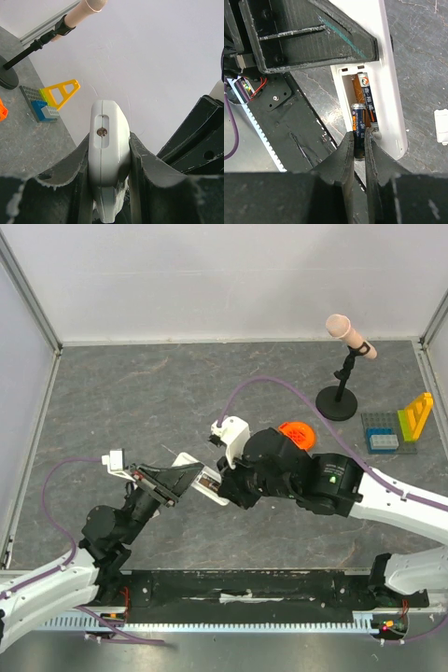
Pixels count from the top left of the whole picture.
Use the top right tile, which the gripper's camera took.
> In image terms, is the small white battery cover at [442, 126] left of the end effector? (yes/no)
No
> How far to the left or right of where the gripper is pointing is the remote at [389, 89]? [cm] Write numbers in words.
Right: two centimetres
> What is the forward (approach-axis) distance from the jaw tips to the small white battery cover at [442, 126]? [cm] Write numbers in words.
Twelve centimetres
